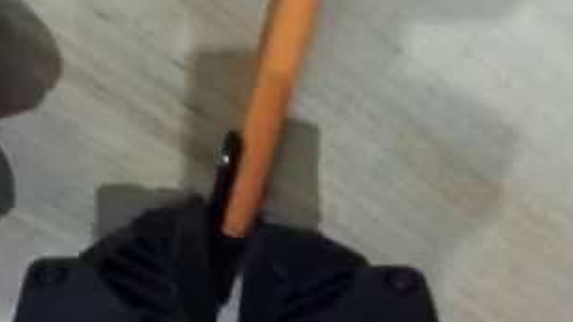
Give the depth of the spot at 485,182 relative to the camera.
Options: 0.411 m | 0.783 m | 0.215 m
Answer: 0.215 m
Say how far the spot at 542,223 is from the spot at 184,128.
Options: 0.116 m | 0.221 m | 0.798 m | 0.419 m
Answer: 0.116 m
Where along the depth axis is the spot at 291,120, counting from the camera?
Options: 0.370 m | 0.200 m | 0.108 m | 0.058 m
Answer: 0.200 m
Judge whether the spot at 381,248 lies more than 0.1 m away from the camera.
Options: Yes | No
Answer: Yes
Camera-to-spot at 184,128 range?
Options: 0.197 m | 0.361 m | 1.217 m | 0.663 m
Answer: 0.197 m
